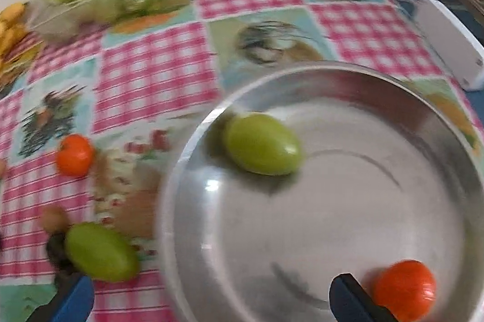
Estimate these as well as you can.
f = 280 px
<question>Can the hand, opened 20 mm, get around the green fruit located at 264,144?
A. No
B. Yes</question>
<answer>A.</answer>
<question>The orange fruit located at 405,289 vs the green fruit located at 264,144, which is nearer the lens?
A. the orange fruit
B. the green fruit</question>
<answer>A.</answer>
